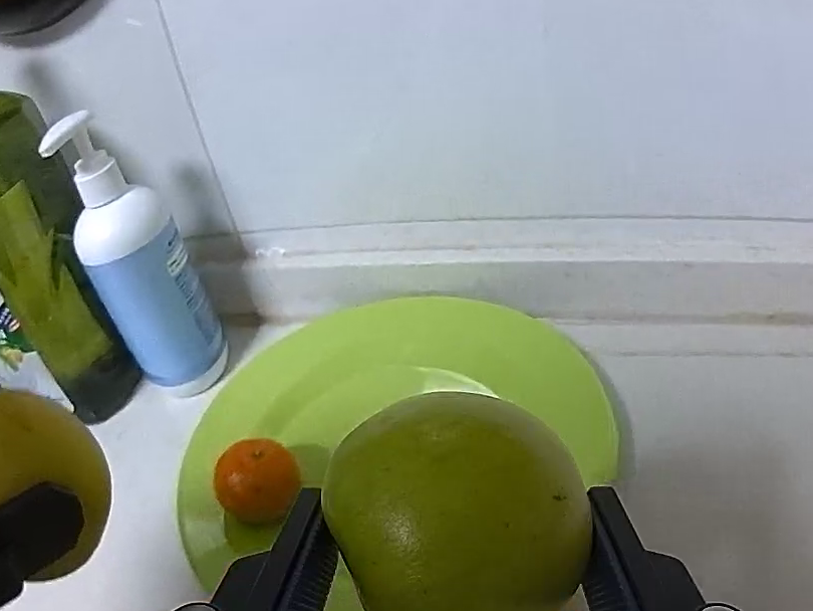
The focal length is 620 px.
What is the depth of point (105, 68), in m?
0.318
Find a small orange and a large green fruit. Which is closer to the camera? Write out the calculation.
Small orange: pixel (257, 478), depth ~ 26.7 cm
Large green fruit: pixel (460, 534), depth ~ 9.0 cm
Comparison: 9.0 < 26.7
Closer to the camera: large green fruit
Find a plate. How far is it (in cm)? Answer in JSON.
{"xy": [548, 368], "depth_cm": 32.0}
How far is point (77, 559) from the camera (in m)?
0.123
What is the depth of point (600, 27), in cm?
26.8
